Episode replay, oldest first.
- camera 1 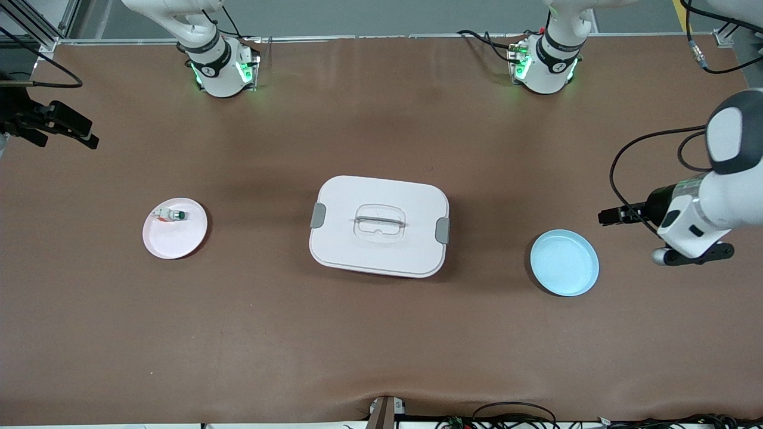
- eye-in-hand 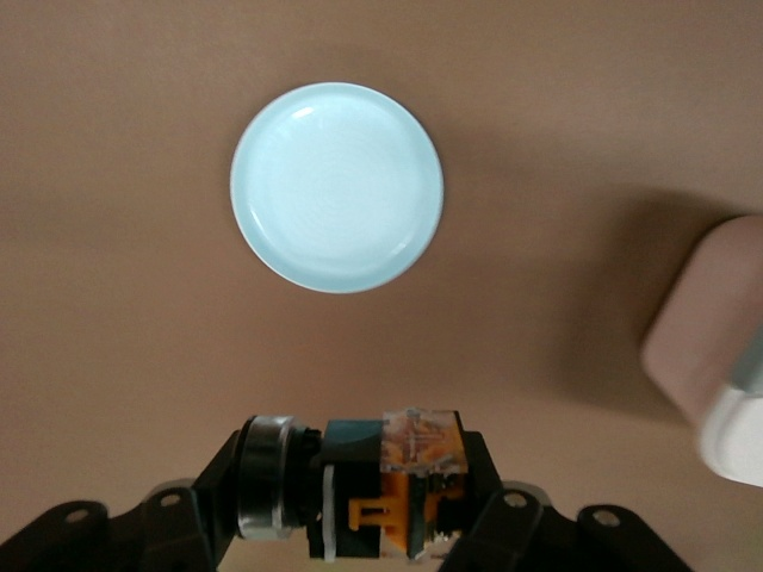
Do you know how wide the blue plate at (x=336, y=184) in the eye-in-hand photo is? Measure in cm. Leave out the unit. 18.8
